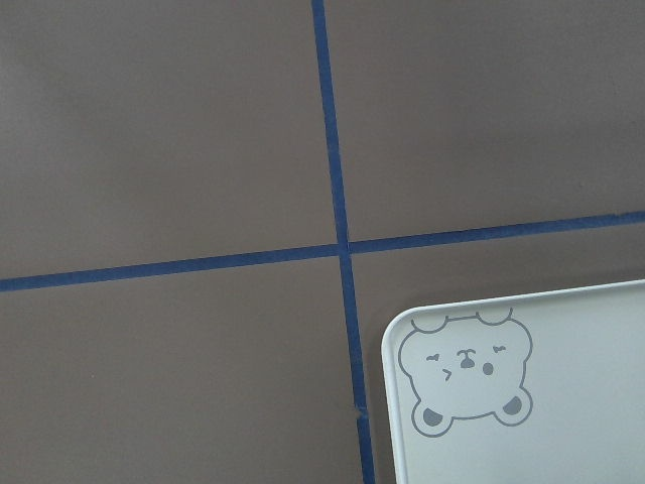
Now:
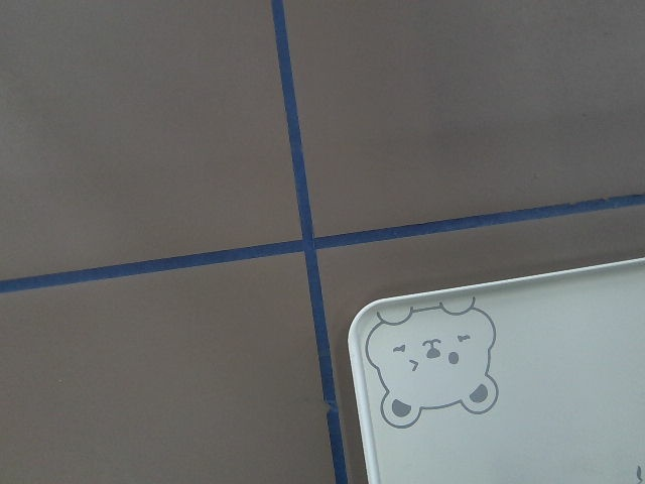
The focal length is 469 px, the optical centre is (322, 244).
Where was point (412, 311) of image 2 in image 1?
[447, 320]
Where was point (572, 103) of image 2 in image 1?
[622, 109]
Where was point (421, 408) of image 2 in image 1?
[453, 418]
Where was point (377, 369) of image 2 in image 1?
[409, 377]
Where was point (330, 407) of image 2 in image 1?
[360, 414]
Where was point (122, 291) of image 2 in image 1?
[156, 291]
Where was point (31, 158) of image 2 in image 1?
[68, 155]
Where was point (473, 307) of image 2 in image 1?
[510, 317]
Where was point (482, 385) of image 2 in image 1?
[516, 397]
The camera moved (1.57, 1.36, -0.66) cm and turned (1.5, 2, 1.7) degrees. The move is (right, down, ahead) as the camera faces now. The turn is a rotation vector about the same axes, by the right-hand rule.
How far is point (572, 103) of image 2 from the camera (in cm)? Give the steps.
Match in image 1: (622, 109)
Lens distortion: small
Without the rotation = (622, 109) rotated by (-1.5, -2, -1.7) degrees = (594, 117)
Shift in x = 594 - 572 = 22 px
Pixels from centre = 594 - 322 = 272 px
Depth = (focal length * move right - pixels from centre * move ahead) / shift = (469 * 1.57 - 272 * (-0.66)) / 22 = (736.33 - (-179.52)) / 22 = 915.85 / 22 = 41.6 cm
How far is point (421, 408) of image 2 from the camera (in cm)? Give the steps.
Match in image 1: (453, 418)
Lens distortion: small
Without the rotation = (453, 418) rotated by (-1.5, -2, -1.7) degrees = (442, 427)
Shift in x = 442 - 421 = 21 px
Pixels from centre = 442 - 322 = 120 px
Depth = (focal length * move right - pixels from centre * move ahead) / shift = (469 * 1.57 - 120 * (-0.66)) / 21 = (736.33 - (-79.2)) / 21 = 815.53 / 21 = 38.8 cm
